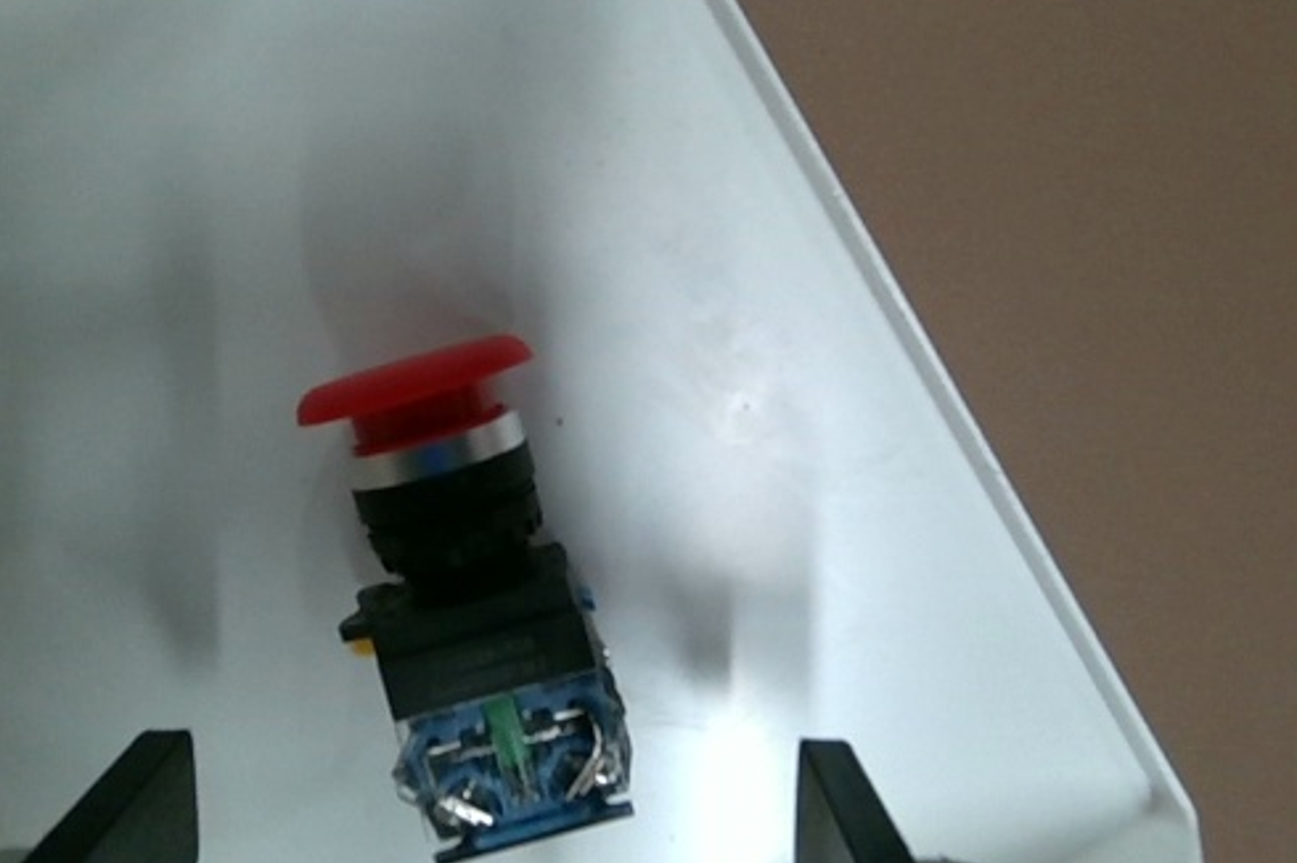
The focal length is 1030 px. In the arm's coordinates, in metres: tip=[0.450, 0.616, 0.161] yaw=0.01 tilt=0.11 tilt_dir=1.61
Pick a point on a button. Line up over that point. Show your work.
Button: pixel (472, 596)
Going straight down, the gripper lands at: (505, 763)
Gap right in the image ≈ -0.004 m
Gap up in the image ≈ 0.028 m
Image right, in the arm's axes = (cos(yaw), sin(yaw)) = (cos(0.01), sin(0.01)) = (1.000, 0.010)
Image up, in the arm's axes = (-sin(yaw), cos(yaw)) = (-0.010, 1.000)
Move = gap right · image right + gap up · image up = -0.004 · (1.000, 0.010) + 0.028 · (-0.010, 1.000) = (-0.004, 0.028) m
New position = tip + move = (0.450, 0.616) + (-0.004, 0.028) = (0.446, 0.644) m
Distance to move = √((-0.004)² + 0.028²) = 0.028 m
Already lined up (within 0.02 m)? 0.028 ≥ 0.02, so no
